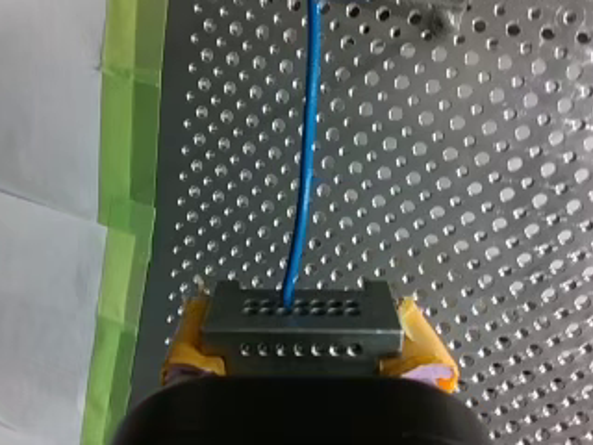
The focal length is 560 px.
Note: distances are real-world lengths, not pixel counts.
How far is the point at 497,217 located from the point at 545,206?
0.096ft

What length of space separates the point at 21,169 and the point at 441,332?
1.200 feet

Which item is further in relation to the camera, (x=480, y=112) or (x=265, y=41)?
(x=265, y=41)

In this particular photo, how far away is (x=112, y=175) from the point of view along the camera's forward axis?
0.445 meters

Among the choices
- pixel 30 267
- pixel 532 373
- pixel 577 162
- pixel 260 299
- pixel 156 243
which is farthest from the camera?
pixel 30 267

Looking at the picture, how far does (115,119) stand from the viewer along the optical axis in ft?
1.423

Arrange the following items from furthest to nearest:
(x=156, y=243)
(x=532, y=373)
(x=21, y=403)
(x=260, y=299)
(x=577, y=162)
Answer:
1. (x=21, y=403)
2. (x=156, y=243)
3. (x=532, y=373)
4. (x=577, y=162)
5. (x=260, y=299)

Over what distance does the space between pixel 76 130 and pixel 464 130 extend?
11.63 inches

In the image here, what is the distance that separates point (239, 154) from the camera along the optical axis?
1.346 ft

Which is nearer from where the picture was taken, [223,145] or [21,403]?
[223,145]

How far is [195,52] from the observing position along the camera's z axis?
0.405 metres

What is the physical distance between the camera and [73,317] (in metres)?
0.490

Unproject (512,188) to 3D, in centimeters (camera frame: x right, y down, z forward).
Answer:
(13.9, -2.2, 36.1)

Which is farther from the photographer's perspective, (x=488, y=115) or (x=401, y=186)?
(x=401, y=186)

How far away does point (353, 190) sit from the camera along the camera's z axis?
1.282ft

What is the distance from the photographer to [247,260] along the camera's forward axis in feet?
1.393

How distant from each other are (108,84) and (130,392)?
0.259m

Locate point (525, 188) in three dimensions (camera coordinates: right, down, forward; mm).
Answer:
(146, -22, 359)

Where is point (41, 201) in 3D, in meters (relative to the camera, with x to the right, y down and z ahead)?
(-0.215, -0.018, 0.473)

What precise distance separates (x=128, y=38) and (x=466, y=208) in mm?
272

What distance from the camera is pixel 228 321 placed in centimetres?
11.4

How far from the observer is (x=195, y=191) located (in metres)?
0.426

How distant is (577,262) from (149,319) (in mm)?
324
